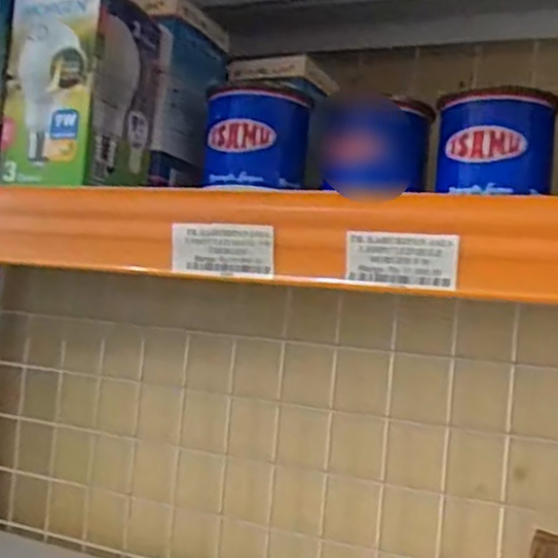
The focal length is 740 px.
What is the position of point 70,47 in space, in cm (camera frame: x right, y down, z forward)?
(-11.3, -12.6, 39.7)

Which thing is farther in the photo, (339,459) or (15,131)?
(339,459)

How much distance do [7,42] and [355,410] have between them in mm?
437

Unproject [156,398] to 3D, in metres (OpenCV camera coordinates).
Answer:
(-0.128, 0.125, 0.770)

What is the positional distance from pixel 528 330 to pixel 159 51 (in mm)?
382

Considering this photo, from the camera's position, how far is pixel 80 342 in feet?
2.660

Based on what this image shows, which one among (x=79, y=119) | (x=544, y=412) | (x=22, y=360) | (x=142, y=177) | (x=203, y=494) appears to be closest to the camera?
(x=79, y=119)

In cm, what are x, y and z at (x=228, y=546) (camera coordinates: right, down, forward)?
(-5.0, 26.6, 73.1)

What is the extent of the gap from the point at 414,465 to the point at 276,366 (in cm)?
15.7

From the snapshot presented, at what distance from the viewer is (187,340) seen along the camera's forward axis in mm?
751

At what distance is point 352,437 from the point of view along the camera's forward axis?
0.686 metres

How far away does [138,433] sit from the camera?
0.778 metres

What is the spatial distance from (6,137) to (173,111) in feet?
0.335

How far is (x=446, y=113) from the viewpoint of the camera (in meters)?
0.430

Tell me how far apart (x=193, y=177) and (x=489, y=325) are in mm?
308

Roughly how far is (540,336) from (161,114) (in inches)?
14.57

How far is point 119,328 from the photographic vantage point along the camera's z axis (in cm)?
78.1

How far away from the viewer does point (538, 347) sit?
62.8 centimetres

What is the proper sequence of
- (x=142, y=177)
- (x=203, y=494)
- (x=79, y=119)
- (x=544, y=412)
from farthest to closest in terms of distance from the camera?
(x=203, y=494)
(x=544, y=412)
(x=142, y=177)
(x=79, y=119)

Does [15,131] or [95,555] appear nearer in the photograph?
[15,131]

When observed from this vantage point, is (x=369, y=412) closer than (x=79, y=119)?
No

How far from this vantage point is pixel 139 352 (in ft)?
2.531

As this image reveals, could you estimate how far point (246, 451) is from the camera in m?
0.730
